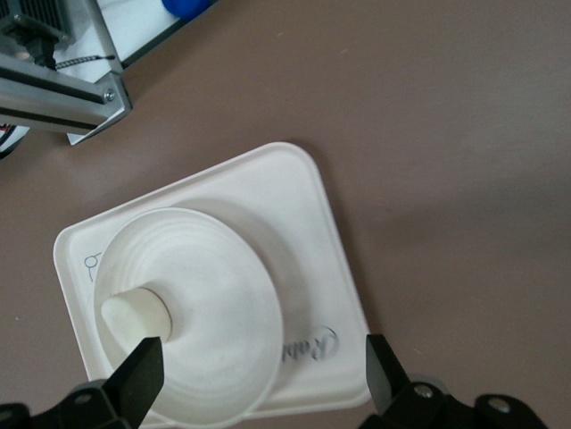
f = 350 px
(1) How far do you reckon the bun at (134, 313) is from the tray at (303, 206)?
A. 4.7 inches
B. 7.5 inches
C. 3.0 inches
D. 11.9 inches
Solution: B
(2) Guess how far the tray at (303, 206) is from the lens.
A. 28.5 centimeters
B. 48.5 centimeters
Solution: A
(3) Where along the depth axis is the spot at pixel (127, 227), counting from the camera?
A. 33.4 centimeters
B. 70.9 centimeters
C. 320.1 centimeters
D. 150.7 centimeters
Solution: A
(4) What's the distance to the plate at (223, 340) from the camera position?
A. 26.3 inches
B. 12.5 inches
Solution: B
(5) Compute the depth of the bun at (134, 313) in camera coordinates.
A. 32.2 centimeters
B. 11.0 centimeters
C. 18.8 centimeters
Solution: A
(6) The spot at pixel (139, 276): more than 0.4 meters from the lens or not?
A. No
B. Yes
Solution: A
